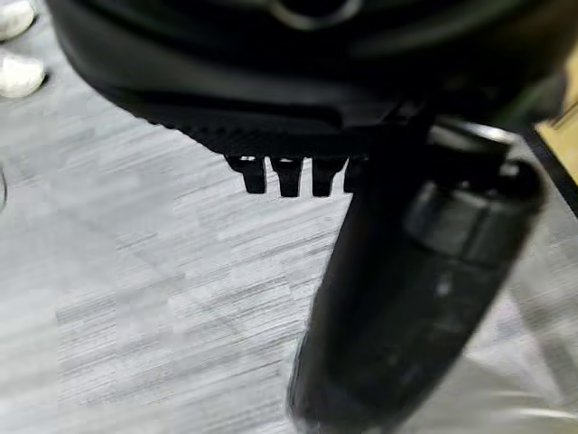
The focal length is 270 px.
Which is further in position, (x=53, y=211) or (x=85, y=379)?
(x=53, y=211)

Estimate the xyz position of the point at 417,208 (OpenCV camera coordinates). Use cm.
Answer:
(2.4, -0.4, 5.7)

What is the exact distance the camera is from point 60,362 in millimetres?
632

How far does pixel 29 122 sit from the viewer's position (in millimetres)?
884

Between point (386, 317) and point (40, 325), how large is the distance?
3.001ft

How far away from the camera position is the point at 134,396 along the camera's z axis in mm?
598

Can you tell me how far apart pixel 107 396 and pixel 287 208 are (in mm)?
585

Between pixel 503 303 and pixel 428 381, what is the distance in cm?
66.9

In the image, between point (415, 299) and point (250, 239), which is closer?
point (415, 299)

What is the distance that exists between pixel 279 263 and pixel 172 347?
0.306 m

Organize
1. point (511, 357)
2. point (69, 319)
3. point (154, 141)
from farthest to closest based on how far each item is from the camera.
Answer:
point (154, 141) → point (69, 319) → point (511, 357)

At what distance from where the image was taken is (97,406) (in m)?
0.597

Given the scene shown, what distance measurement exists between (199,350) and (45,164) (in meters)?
0.737

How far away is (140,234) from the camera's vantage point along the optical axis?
0.715 metres

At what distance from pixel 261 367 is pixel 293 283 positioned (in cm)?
19.2

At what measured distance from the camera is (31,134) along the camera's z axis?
864 mm

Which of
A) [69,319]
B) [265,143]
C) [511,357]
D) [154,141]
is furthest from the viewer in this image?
[154,141]

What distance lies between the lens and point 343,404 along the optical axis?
3.18 inches

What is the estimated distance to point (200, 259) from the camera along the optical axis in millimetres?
679

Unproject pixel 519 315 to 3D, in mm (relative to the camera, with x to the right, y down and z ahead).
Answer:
(462, 188, 588)

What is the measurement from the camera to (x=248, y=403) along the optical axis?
580 millimetres

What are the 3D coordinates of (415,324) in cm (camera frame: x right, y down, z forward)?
(2.7, 2.3, 6.6)

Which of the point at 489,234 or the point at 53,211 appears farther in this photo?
the point at 53,211
